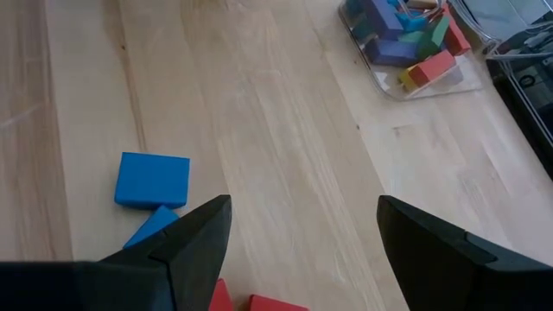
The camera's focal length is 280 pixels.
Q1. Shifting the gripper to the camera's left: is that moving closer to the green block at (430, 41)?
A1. no

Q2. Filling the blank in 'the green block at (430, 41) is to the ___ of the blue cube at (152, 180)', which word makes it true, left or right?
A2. right

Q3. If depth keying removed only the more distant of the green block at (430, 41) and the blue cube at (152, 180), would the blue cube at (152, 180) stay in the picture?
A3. yes

